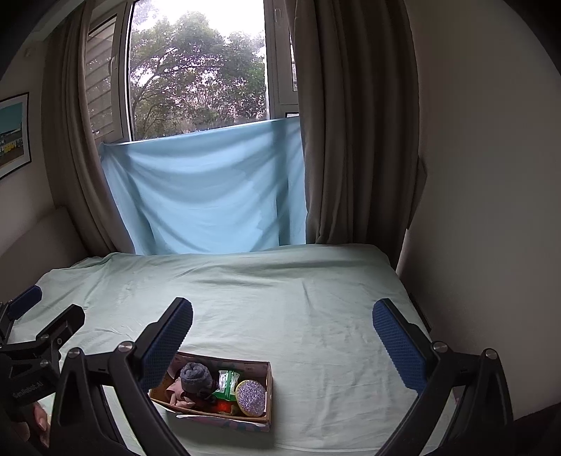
Q1. Find out if pixel (171, 287) is farther than 170 centimetres from the camera
(yes/no)
A1. No

Q2. Is pixel (431, 195) or pixel (176, 274) the nearer one?
A2. pixel (431, 195)

Q3. Looking at this photo, what's the depth of pixel (348, 105) (centimeters)? Just the number.
A3. 70.5

Q4. How far is pixel (348, 105) from pixel (176, 274) (centimeters)? Just the number.
A4. 102.5

